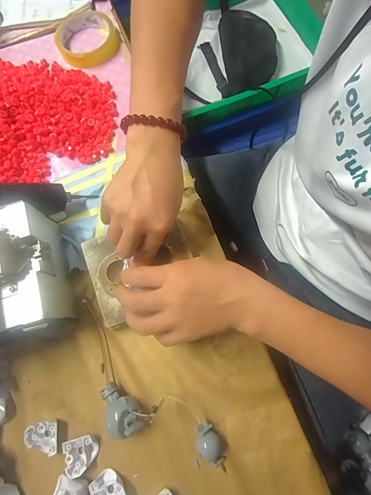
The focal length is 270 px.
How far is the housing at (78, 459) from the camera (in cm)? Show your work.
Edges: (80, 436), (80, 477)
Actual size ≈ 4.1 cm
Apparent size = 477 − 436 = 41 px
Depth = focal length × actual size / apparent size = 270 × 4.1 / 41 = 27.0 cm
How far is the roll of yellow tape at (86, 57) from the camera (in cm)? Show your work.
Edges: (54, 39), (120, 39)
Actual size ≈ 10.1 cm
Apparent size = 120 − 54 = 66 px
Depth = focal length × actual size / apparent size = 270 × 10.1 / 66 = 41.3 cm
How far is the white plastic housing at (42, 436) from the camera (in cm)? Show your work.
Edges: (48, 420), (48, 456)
Actual size ≈ 3.8 cm
Apparent size = 456 − 420 = 36 px
Depth = focal length × actual size / apparent size = 270 × 3.8 / 36 = 28.5 cm
